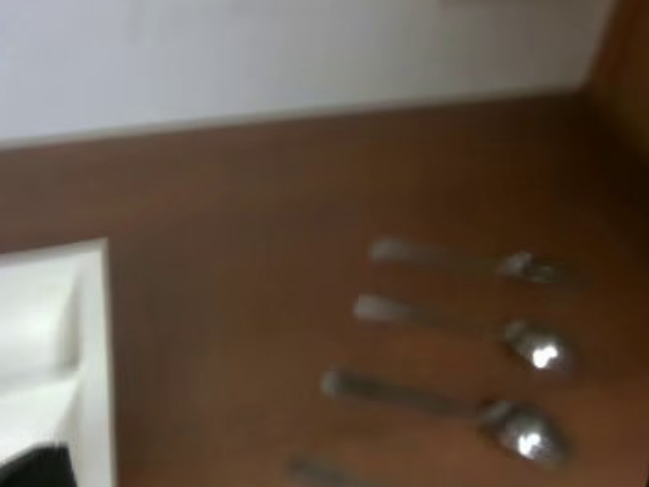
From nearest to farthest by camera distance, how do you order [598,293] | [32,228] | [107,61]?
[598,293] → [32,228] → [107,61]

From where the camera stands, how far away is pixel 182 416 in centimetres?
42.8

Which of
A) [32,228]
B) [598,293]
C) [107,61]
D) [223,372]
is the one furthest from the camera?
[107,61]

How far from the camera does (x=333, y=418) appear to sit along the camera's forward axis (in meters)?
0.429

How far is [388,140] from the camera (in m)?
0.681

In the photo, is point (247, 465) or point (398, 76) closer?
point (247, 465)

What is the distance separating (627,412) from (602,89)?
481 mm

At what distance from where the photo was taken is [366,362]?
46.4cm

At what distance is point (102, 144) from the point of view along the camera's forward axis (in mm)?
654

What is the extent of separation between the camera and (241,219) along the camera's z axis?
57.7 cm

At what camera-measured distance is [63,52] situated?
1.982 ft

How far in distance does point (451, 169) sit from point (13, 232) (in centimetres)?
43.6

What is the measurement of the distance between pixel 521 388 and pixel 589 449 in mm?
64

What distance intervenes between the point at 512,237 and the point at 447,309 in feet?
0.389

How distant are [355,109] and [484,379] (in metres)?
0.391

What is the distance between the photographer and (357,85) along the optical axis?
70.8 cm

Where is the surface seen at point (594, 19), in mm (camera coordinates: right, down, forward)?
(334, -277, 723)

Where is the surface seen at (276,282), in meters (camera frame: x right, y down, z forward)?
(-0.041, 0.034, 0.522)

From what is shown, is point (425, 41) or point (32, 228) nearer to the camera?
point (32, 228)

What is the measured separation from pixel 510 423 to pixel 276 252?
0.814 ft

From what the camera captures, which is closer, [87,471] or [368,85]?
[87,471]

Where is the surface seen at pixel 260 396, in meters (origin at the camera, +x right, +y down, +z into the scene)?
(-0.047, 0.113, 0.441)

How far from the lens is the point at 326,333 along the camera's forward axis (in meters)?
0.484
